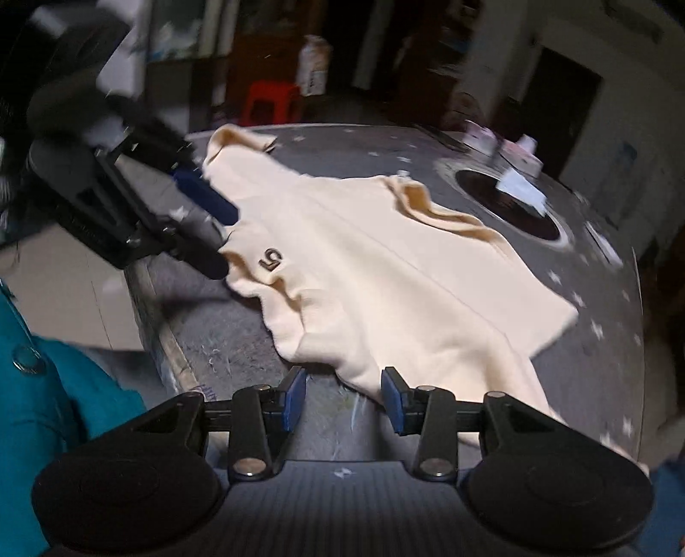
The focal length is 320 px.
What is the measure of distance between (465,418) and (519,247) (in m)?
0.387

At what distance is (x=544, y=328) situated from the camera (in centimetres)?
26.3

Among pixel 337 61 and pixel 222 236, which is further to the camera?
pixel 337 61

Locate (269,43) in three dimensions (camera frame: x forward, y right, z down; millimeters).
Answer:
(1655, -504, -1757)

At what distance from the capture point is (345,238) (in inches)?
10.27

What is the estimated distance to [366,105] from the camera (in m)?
3.863

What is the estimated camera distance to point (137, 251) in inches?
5.36

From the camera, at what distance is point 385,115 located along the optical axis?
3.684 metres

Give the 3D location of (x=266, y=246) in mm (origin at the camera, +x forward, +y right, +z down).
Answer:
(243, -59, -39)

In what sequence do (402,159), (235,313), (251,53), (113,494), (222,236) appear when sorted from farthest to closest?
(251,53) → (402,159) → (222,236) → (235,313) → (113,494)

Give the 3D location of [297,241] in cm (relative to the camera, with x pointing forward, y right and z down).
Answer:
(25.8, -3.6, -4.5)

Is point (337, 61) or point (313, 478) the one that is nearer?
point (313, 478)

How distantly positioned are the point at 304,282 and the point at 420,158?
1.466 feet

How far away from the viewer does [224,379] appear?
0.176m

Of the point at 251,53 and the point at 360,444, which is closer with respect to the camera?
the point at 360,444

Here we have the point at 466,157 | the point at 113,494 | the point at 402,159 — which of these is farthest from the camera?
the point at 466,157

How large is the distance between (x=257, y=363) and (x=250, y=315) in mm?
39

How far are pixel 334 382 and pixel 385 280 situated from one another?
0.088m

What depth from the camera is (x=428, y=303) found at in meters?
0.224

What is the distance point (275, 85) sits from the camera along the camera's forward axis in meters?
1.685

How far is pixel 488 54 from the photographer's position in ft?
9.590

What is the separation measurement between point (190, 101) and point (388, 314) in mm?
2100

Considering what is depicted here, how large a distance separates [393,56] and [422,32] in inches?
37.42
